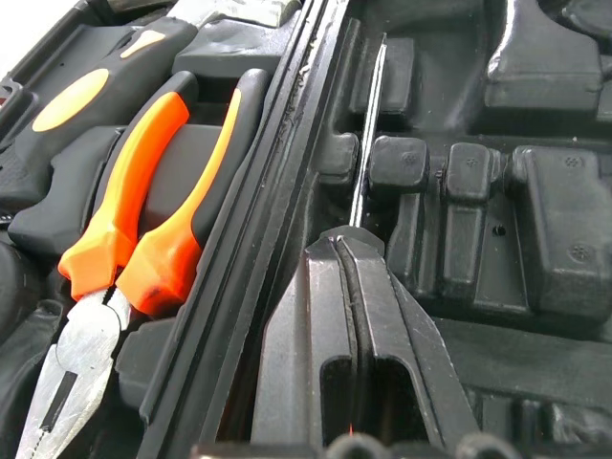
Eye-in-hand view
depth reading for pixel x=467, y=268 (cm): 9.7
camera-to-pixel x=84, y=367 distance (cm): 9.6
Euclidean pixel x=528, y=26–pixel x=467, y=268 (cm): 9.2
